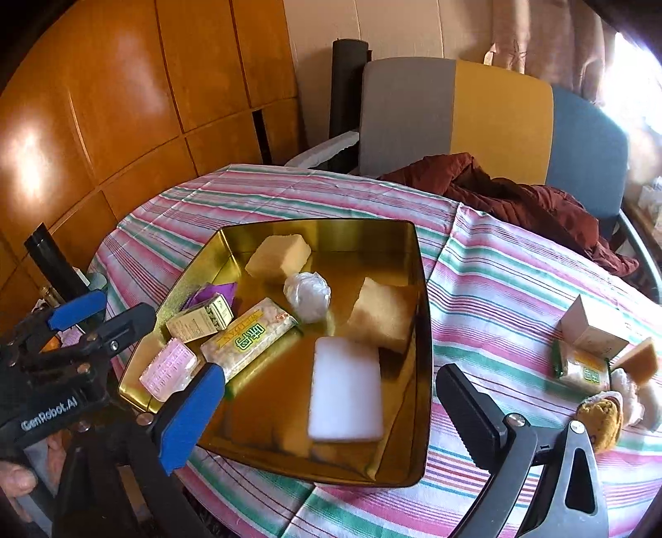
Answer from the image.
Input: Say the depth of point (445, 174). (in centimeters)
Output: 49.8 centimeters
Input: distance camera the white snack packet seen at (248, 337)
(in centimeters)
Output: 23.6 centimeters
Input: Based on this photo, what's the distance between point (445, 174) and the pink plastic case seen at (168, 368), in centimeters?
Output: 61.9 centimeters
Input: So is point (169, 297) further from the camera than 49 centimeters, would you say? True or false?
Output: False
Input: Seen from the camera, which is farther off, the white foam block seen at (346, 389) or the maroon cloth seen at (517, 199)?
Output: The maroon cloth
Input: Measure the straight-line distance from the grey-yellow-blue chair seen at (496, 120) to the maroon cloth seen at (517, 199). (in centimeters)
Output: 44.7 centimeters
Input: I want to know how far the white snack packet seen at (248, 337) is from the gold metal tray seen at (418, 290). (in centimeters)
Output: 16.9 centimeters
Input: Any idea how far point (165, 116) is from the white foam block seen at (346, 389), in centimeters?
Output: 103.9 centimeters
